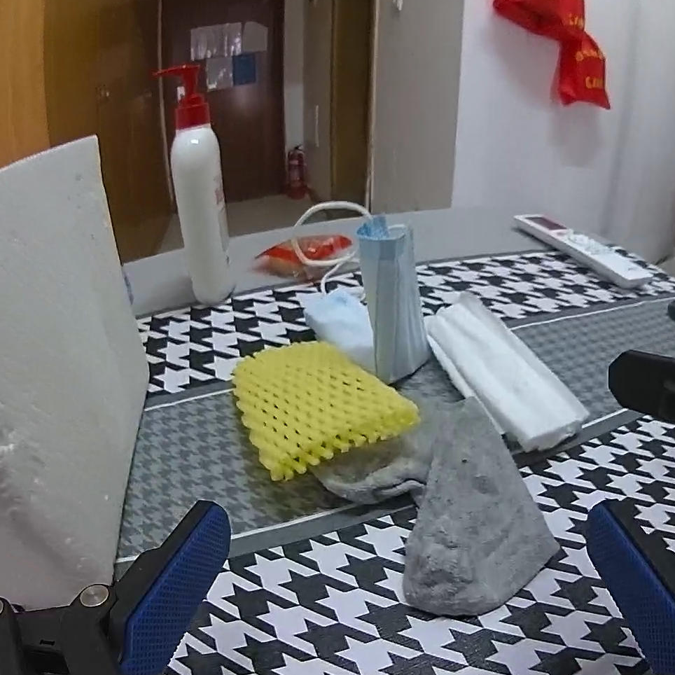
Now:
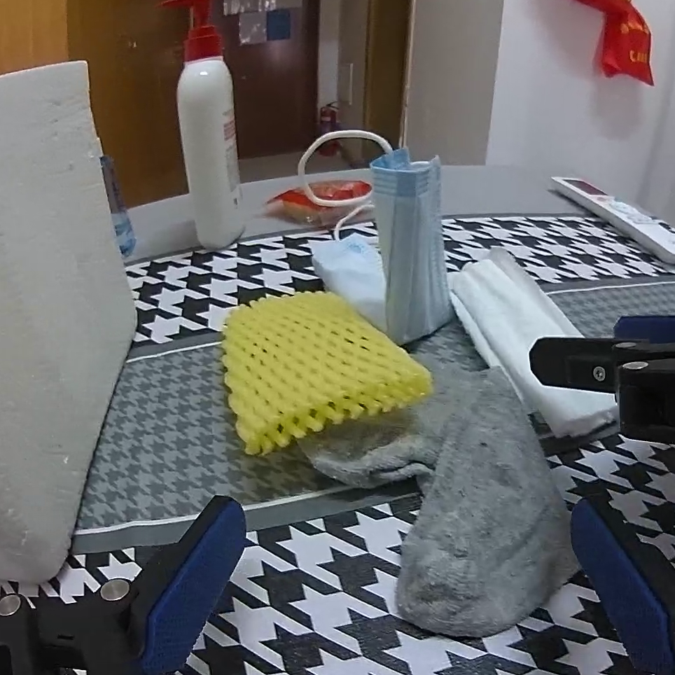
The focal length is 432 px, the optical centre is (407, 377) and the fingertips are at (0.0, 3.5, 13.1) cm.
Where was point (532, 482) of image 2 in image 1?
[508, 488]
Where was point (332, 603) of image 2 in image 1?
[349, 598]
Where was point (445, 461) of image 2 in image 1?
[434, 476]
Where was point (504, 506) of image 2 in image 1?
[486, 509]
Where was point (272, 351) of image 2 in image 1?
[281, 395]
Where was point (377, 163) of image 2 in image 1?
[359, 229]
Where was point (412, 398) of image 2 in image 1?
[402, 428]
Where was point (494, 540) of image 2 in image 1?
[480, 536]
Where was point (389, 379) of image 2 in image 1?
[384, 413]
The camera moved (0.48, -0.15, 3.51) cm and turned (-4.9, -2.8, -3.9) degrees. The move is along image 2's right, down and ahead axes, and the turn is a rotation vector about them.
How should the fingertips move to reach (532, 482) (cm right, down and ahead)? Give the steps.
Same point in image 1: (508, 488)
Lens distortion: small
Without the rotation = (508, 488) rotated by (4.9, 2.8, 3.9) degrees = (522, 458)
Disparity in y = 458 - 482 = -24 px
Pixels from centre = 458 - 377 = 81 px
Depth = (focal length * move down - pixels from centre * move ahead) / disparity = (432 * (-0.15) - 81 * 3.51) / (-24) = (-64.8 - 284.31) / (-24) = -349.11 / (-24) = 14.5 cm
Right of the camera ≈ 4.4 cm
Down from the camera ≈ 3.7 cm
From the fingertips = (right, down, depth) - fingertips = (4.4, 3.7, 14.5) - (0.0, 3.5, 13.1) = (4.4, 0.2, 1.4) cm
Between the fingers? maybe
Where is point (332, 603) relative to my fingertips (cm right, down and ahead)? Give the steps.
Same point in image 1: (349, 598)
Lens distortion: noticeable, but triangulation still works here
Without the rotation = (349, 598) rotated by (4.9, 2.8, 3.9) degrees = (359, 549)
Disparity in y = 549 - 603 = -54 px
Pixels from centre = 549 - 377 = 172 px
Depth = (focal length * move down - pixels from centre * move ahead) / disparity = (432 * (-0.15) - 172 * 3.51) / (-54) = (-64.8 - 603.72) / (-54) = -668.52 / (-54) = 12.4 cm
Right of the camera ≈ -2.4 cm
Down from the camera ≈ 7.3 cm
From the fingertips = (right, down, depth) - fingertips = (-2.4, 7.3, 12.4) - (0.0, 3.5, 13.1) = (-2.4, 3.8, -0.7) cm
Between the fingers? no
